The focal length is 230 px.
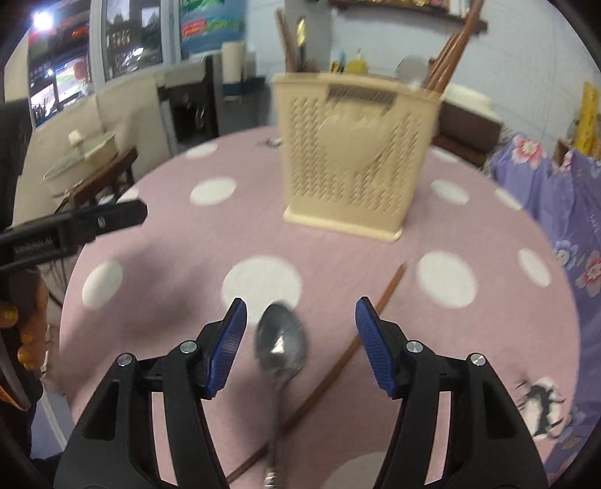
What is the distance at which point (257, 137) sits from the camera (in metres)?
0.482

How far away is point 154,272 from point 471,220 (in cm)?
41.0

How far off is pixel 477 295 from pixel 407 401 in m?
0.198

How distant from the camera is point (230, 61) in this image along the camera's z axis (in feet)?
1.990

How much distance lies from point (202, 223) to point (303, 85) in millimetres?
189

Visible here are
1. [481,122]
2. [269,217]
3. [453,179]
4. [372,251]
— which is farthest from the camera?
[481,122]

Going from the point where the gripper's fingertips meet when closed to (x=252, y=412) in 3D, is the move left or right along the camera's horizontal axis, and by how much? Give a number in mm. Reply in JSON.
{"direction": "left", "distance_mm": 33}

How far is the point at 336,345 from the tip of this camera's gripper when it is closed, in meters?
0.054

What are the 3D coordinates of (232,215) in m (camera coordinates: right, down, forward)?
(-0.082, -0.033, 0.269)

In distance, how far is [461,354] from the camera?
14.0cm

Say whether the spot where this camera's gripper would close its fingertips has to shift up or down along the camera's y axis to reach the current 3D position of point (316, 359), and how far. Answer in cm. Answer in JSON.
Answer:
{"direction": "down", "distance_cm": 4.6}

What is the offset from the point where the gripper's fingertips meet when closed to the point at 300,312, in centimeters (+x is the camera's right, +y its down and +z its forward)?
(-0.1, 1.8, 4.9)

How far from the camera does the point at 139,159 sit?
82.8cm

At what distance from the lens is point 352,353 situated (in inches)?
5.90

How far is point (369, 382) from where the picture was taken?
134 millimetres

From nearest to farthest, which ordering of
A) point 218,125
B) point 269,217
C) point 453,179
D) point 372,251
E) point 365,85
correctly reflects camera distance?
point 365,85 < point 372,251 < point 269,217 < point 453,179 < point 218,125

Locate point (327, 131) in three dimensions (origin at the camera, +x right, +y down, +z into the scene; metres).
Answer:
(0.022, -0.092, 0.176)

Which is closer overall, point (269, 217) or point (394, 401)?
point (394, 401)

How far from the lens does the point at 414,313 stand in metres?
0.173

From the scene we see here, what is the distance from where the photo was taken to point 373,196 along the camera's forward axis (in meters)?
0.211

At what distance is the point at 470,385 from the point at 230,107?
0.994 metres

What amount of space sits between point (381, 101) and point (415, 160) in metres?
0.058

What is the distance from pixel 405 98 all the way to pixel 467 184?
31.8 centimetres

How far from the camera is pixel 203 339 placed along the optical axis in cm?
8.1

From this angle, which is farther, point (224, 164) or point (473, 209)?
point (224, 164)

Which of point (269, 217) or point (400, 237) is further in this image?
point (269, 217)

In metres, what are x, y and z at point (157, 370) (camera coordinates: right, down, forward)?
(-0.053, 0.047, 0.063)
